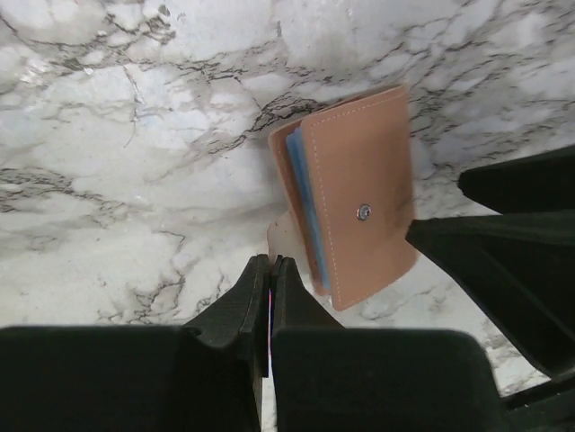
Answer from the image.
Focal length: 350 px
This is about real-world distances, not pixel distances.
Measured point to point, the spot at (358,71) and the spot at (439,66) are 5 centimetres apart.
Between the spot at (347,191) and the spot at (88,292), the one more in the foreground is the spot at (347,191).
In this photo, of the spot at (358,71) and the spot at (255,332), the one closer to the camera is the spot at (255,332).
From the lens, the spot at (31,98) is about 16 centimetres away.
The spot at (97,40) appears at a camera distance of 15 centimetres.
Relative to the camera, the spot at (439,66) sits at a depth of 19 centimetres.
